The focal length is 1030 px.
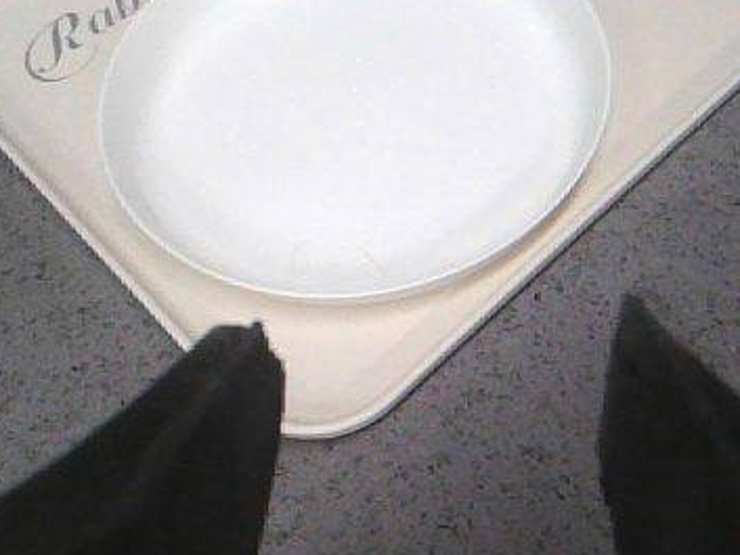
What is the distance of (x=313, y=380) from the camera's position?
32.9cm

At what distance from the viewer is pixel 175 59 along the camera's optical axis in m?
0.395

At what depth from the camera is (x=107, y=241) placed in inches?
14.26

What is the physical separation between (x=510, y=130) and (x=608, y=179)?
40mm

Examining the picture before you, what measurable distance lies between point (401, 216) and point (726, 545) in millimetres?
267

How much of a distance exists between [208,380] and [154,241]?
263mm

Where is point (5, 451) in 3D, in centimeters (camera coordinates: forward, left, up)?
(33.4, 11.1, -5.2)

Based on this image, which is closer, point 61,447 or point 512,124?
point 61,447

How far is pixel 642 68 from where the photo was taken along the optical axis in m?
0.377

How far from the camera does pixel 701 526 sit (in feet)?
0.309

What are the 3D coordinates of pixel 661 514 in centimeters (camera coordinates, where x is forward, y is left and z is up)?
(10.5, -2.9, -2.4)

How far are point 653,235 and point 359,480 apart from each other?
0.412 ft

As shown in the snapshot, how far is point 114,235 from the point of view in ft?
1.196

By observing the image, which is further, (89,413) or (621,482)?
(89,413)

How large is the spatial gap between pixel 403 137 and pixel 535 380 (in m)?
0.103

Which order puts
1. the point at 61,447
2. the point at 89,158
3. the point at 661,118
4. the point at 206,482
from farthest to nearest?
the point at 89,158, the point at 661,118, the point at 61,447, the point at 206,482

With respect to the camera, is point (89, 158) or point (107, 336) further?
point (89, 158)

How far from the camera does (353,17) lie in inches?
15.85

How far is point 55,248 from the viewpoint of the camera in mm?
371

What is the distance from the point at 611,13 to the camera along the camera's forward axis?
0.392m

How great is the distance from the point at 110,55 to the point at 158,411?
13.44 inches

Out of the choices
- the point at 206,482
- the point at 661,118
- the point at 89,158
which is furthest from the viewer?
the point at 89,158

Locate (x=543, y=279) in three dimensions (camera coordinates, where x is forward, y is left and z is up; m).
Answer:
(0.338, -0.057, -0.001)
